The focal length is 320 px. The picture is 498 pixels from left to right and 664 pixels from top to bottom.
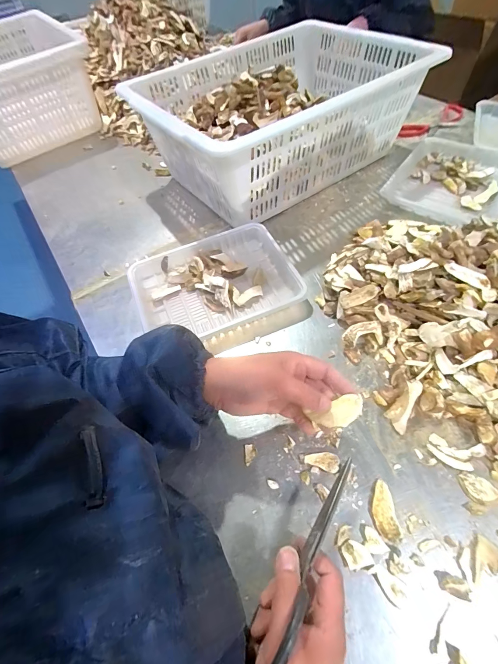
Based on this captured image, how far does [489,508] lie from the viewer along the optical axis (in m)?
0.340

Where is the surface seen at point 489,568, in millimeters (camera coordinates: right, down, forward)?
(237, 233, 312)

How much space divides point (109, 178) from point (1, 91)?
0.299 meters

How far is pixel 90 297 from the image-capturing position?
55.7cm

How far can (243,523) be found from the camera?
13.78 inches

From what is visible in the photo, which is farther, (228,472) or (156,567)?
(228,472)

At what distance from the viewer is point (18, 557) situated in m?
0.157

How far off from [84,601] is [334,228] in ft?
2.023

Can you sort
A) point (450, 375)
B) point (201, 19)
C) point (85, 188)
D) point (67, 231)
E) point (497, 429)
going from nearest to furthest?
point (497, 429)
point (450, 375)
point (67, 231)
point (85, 188)
point (201, 19)

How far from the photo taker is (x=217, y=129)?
1.903 feet

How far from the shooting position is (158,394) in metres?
0.299

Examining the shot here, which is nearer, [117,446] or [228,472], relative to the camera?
[117,446]

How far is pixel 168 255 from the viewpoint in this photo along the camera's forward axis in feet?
1.843

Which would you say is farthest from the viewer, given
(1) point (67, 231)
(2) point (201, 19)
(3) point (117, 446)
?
(2) point (201, 19)

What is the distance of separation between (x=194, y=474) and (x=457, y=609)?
0.289 m

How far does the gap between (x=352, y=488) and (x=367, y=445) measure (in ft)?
0.180

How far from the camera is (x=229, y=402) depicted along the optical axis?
326mm

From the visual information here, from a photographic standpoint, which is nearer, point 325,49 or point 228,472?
point 228,472

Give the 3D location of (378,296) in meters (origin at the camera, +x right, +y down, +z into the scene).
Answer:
(0.193, -0.053, 0.470)

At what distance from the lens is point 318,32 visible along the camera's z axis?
776mm

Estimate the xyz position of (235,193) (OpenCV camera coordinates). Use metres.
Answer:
(-0.023, -0.238, 0.540)

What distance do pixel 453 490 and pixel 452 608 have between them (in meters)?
0.107

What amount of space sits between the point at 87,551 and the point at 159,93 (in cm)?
103.7
